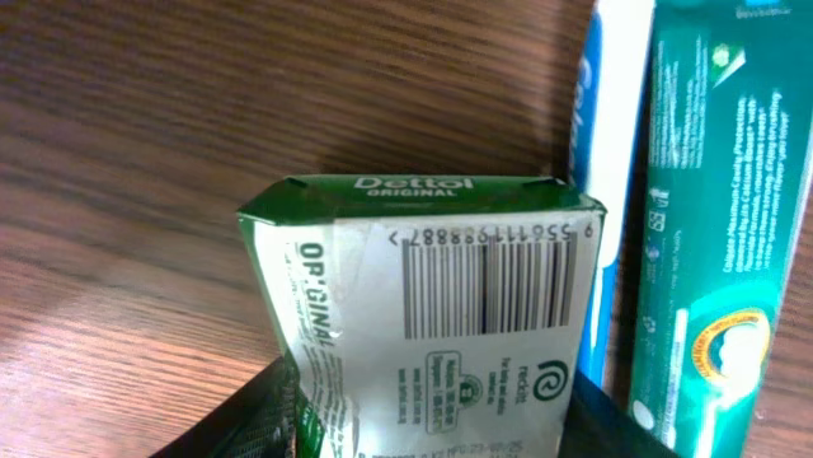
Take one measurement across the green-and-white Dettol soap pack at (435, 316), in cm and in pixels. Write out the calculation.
True size ≈ 4.8 cm
Edges: (272, 316), (583, 316)
Size in the image = 583 - 272 = 311 px
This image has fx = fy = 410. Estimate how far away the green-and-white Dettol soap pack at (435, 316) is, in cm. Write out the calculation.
Distance from the camera = focal length · true size / size in the image = 410 · 4.8 / 311 = 6.3 cm
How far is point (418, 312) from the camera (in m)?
0.060
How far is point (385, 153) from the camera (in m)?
0.083
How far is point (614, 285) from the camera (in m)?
0.092
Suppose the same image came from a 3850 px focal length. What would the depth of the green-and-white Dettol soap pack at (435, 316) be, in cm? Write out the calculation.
Distance from the camera = focal length · true size / size in the image = 3850 · 4.8 / 311 = 59.4 cm
